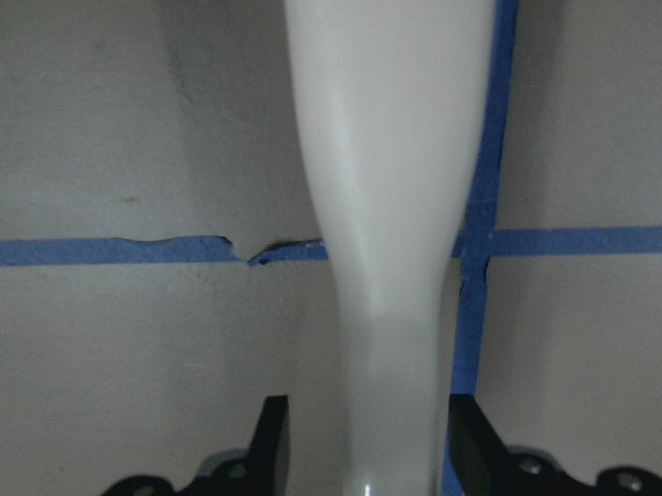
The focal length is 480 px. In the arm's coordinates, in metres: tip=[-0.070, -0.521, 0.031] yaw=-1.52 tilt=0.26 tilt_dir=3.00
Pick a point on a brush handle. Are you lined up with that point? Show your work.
Brush handle: at (389, 72)
Where the gripper would land: (369, 424)
Error right in the image ≈ 0.003 m
Error up in the image ≈ 0.111 m
Image right, in the arm's axes = (cos(yaw), sin(yaw)) = (cos(-1.52), sin(-1.52)) = (0.051, -0.999)
Image up, in the arm's axes = (-sin(yaw), cos(yaw)) = (0.999, 0.051)
Move = error right × image right + error up × image up = 0.003 × (0.051, -0.999) + 0.111 × (0.999, 0.051) = (0.111, 0.003) m
New position = tip + move = (-0.070, -0.521) + (0.111, 0.003) = (0.041, -0.518) m
Distance to move = √(0.111² + 0.003²) = 0.111 m
Lined up (within 0.02 m)? 0.111 ≥ 0.02, so no
